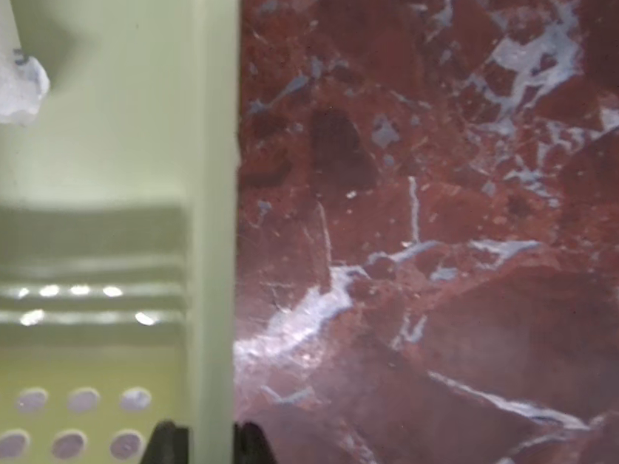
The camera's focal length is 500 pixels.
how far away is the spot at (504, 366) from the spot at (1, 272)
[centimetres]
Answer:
16.7
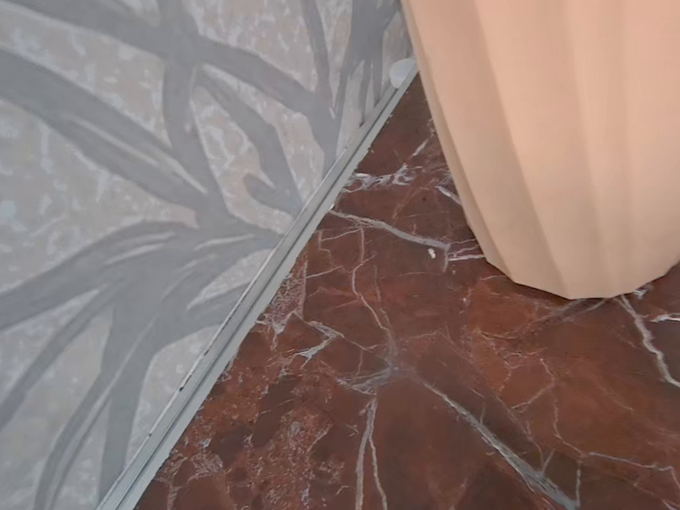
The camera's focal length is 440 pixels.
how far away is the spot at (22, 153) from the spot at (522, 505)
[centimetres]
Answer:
30.8
